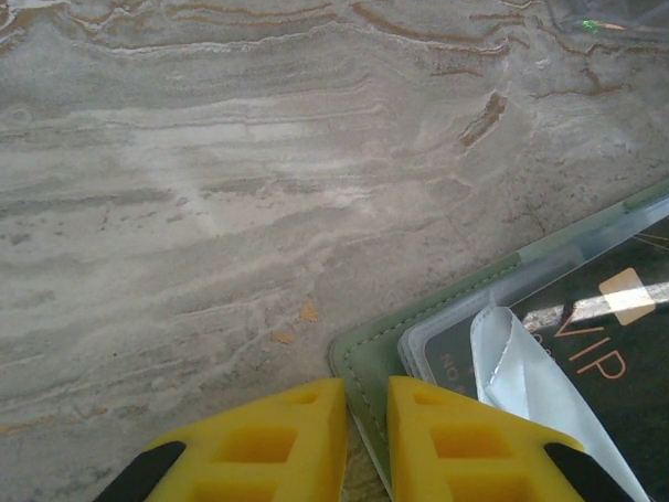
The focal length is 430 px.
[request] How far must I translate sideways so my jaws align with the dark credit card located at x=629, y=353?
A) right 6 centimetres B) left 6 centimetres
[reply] A) right 6 centimetres
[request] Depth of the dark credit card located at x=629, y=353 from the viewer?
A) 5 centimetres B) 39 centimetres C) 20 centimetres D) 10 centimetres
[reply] D) 10 centimetres
